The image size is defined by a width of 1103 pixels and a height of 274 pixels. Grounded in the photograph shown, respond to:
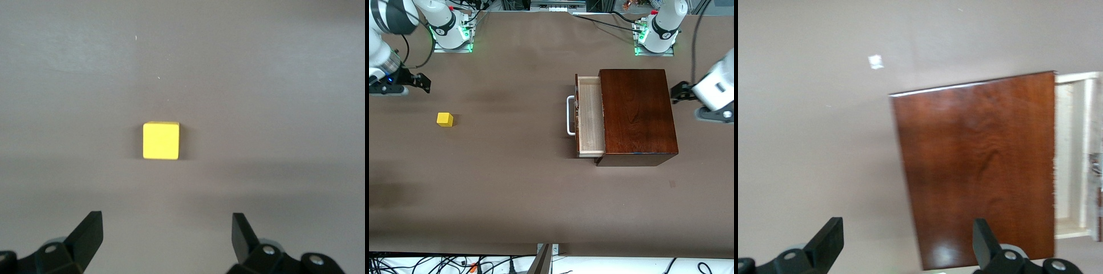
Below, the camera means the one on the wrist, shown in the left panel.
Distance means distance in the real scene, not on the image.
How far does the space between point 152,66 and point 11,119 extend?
24.2 cm

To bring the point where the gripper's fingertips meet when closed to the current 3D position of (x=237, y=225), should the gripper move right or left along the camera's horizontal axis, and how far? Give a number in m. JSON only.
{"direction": "right", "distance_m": 0.043}

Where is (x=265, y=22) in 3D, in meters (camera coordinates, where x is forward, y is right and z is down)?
(0.331, 0.122, -0.174)

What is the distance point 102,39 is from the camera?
1.095 ft

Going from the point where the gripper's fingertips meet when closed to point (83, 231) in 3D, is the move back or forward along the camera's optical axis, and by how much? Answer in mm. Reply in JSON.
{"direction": "back", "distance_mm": 41}

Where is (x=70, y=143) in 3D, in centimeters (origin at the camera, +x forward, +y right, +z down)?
(35.7, -18.5, 0.8)

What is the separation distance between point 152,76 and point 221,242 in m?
0.303

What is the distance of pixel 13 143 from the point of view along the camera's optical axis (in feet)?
1.171

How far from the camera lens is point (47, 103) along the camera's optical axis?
13.68 inches

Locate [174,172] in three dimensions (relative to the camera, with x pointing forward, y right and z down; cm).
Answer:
(36.5, -1.5, 5.7)

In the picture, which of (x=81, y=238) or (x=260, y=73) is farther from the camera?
(x=260, y=73)

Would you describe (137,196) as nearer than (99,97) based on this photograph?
No

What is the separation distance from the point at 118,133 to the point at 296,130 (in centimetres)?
28.6

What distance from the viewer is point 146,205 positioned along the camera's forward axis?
1.224 ft

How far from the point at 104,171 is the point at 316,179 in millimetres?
354

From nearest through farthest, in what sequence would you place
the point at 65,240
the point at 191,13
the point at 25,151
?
the point at 65,240
the point at 191,13
the point at 25,151

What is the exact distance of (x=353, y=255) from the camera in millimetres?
387

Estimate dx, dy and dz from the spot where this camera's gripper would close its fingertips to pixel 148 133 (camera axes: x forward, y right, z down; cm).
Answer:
(14.1, -3.8, -6.6)

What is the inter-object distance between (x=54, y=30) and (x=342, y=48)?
44.1cm

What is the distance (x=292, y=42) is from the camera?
33.5cm

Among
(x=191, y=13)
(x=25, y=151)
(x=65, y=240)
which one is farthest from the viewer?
(x=25, y=151)

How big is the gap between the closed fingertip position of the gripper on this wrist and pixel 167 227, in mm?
236

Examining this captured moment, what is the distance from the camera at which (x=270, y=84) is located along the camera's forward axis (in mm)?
344

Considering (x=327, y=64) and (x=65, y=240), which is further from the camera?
(x=327, y=64)

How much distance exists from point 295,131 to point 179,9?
0.860ft

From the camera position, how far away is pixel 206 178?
36.6 cm

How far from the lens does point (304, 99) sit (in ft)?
1.140
